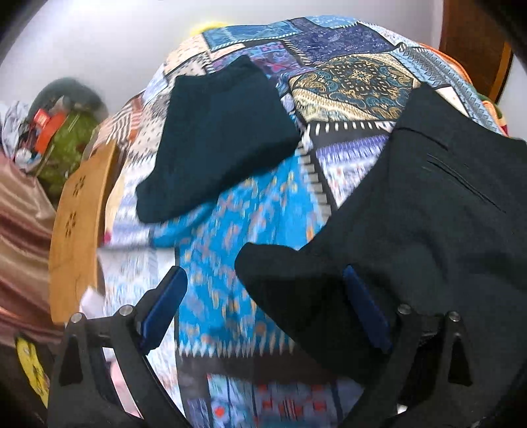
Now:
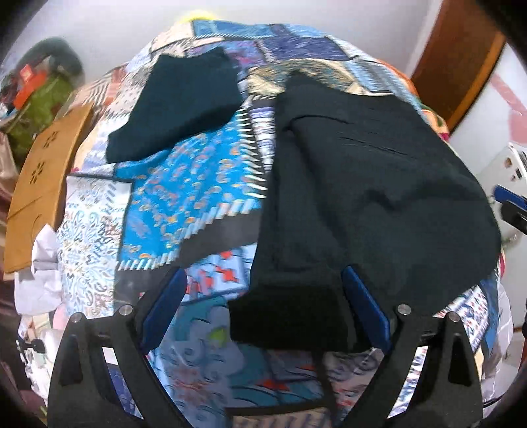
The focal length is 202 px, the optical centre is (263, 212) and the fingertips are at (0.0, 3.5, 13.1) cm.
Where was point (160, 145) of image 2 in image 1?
[201, 197]
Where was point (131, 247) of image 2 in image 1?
[189, 325]
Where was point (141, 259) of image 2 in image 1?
[204, 342]
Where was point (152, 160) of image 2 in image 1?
[194, 220]
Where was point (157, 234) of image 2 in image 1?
[218, 315]
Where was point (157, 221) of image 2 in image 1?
[215, 299]
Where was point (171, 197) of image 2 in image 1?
[226, 270]
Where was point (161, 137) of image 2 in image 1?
[200, 188]
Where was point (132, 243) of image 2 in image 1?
[189, 321]
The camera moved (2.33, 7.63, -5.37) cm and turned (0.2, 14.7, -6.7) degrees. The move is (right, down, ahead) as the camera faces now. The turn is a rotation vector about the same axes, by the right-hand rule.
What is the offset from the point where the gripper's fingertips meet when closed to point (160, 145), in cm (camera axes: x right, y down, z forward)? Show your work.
Same point in image 1: (201, 197)
Lens distortion: too large to triangulate
Depth ≈ 27.3 cm
Right of the camera ≈ -15.9 cm
Down from the camera ≈ -10.6 cm
From the fingertips = (right, down, depth) - fingertips = (-15.9, -10.6, 27.3) - (0.0, 3.5, 13.1) = (-15.9, -14.1, 14.2) cm
Is that point where the fingertips would close? no
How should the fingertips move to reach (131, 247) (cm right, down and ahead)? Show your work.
Same point in image 1: (189, 325)
Lens distortion: too large to triangulate
Depth ≈ 22.1 cm
Right of the camera ≈ -17.1 cm
Down from the camera ≈ 4.5 cm
From the fingertips = (right, down, depth) - fingertips = (-17.1, 4.5, 22.1) - (0.0, 3.5, 13.1) = (-17.1, 1.0, 9.0) cm
Is that point where the fingertips would close? no
